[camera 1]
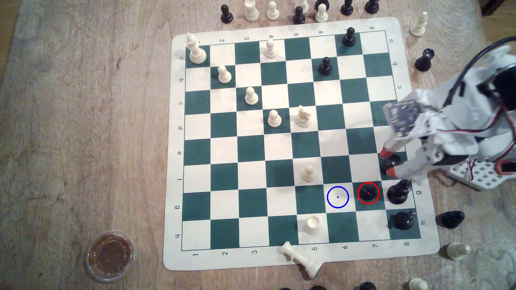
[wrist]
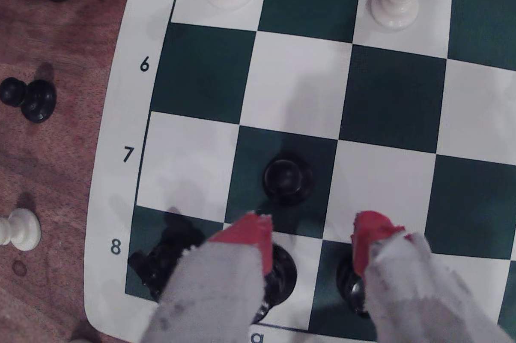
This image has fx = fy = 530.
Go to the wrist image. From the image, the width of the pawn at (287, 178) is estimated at 18 millimeters.
